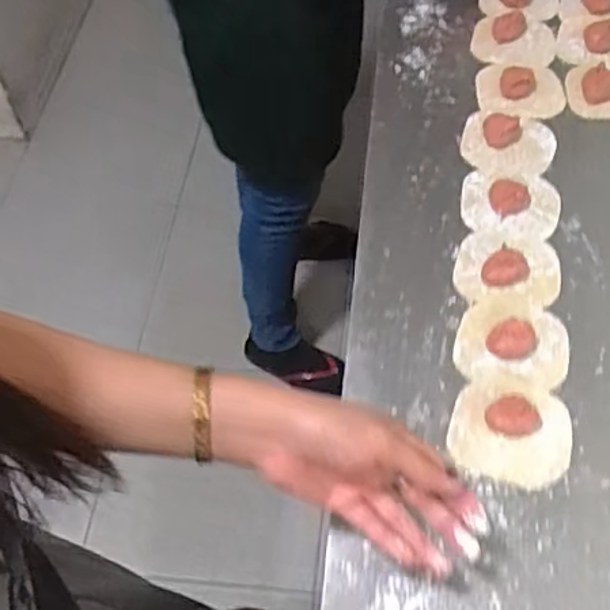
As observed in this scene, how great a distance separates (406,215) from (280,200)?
1.815ft

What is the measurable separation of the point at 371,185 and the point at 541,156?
158mm

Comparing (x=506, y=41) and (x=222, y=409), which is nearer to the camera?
(x=222, y=409)

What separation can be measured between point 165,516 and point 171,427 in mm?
931

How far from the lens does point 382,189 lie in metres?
0.695

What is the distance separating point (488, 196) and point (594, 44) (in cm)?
21.7

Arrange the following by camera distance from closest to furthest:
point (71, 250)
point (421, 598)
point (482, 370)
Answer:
point (421, 598) → point (482, 370) → point (71, 250)

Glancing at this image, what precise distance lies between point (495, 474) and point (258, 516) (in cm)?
83.6

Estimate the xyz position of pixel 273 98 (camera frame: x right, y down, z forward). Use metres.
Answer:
(-0.049, -0.324, 1.216)

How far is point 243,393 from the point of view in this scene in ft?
1.481

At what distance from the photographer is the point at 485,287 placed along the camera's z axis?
0.626 metres

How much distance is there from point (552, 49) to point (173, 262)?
4.578 ft

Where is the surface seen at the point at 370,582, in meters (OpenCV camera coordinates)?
(0.043, 0.181, 0.513)

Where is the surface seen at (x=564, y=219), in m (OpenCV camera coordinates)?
(0.223, -0.074, 0.658)

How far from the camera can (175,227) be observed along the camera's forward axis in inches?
77.02

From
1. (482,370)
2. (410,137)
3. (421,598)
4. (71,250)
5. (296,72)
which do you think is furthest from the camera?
(71,250)

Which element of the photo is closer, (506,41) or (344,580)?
(344,580)

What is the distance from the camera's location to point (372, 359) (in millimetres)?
616

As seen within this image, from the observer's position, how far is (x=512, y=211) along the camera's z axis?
0.664 metres

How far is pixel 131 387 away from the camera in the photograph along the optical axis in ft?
1.431

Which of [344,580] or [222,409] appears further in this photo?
[344,580]

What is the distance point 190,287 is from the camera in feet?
6.673

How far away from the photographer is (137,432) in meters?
0.441
